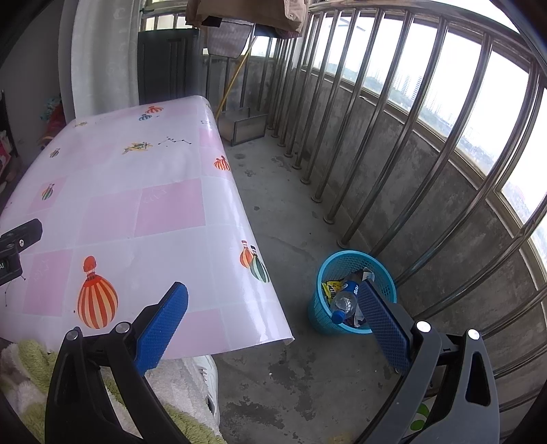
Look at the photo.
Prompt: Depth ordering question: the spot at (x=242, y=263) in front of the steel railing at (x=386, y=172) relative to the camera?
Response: yes

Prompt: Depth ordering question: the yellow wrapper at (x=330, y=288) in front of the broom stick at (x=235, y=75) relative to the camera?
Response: yes

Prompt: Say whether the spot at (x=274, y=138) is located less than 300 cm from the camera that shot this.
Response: yes

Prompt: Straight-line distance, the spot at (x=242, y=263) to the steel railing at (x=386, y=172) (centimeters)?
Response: 66.7 cm

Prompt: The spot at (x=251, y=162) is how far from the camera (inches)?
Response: 49.4 in

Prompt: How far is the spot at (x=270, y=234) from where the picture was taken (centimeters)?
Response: 89.1 cm

